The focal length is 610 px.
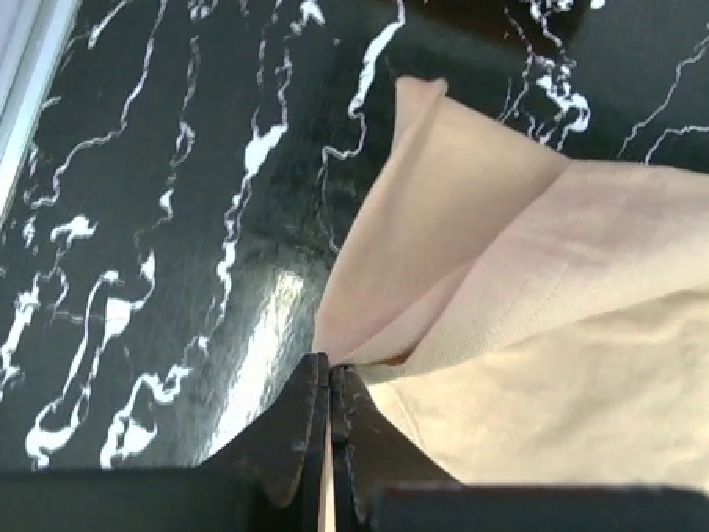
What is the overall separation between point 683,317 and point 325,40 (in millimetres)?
210

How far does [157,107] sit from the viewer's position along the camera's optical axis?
300mm

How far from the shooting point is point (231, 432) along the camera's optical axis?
0.974ft

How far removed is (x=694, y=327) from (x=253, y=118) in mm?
227

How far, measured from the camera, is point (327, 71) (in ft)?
0.969

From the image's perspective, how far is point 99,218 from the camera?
30.1 centimetres

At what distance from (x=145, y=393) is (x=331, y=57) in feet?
0.615

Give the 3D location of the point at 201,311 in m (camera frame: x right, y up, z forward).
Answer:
(-0.075, -0.022, 0.298)

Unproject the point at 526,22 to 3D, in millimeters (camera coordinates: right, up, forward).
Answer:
(80, 113, 291)

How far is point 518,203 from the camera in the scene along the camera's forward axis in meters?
0.254

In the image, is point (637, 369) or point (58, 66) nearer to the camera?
point (637, 369)

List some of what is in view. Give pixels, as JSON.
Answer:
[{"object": "cloth", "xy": [589, 320]}]

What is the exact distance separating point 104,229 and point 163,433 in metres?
0.106

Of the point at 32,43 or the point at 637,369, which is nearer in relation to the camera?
the point at 637,369

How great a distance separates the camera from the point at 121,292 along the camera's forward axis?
0.300m

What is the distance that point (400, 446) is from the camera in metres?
0.089

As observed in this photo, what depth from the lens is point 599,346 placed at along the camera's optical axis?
283 mm

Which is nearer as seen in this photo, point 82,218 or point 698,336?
point 698,336
